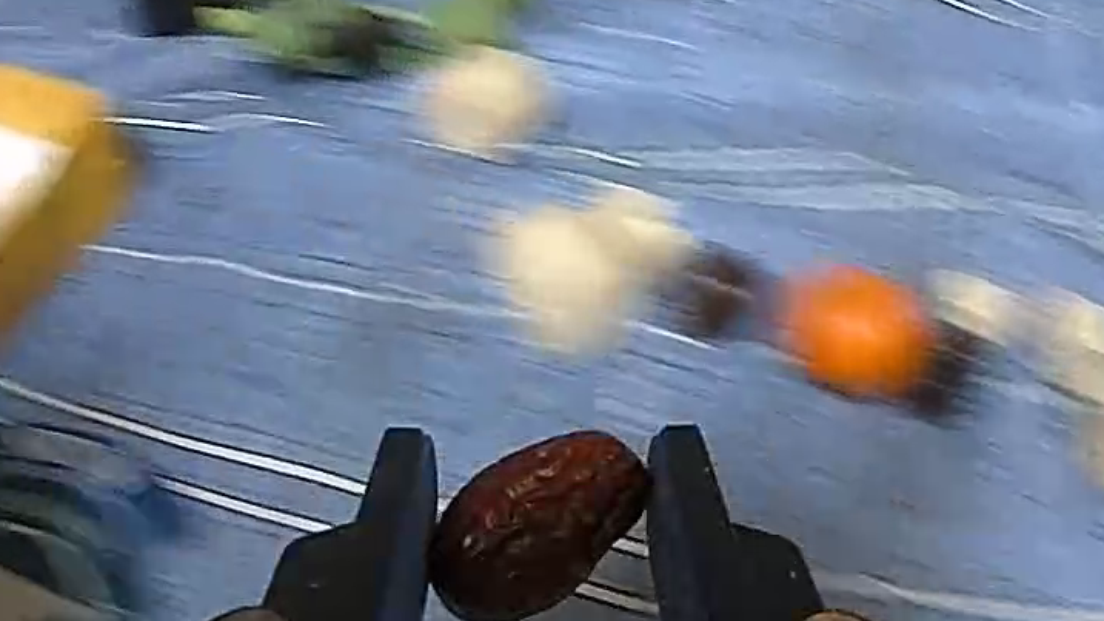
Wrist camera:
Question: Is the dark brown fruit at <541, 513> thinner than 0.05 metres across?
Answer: Yes.

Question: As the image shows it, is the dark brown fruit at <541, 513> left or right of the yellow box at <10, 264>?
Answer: right

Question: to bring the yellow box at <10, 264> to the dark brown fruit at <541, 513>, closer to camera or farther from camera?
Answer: closer

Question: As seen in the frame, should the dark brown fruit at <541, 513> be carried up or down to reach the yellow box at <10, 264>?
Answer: up

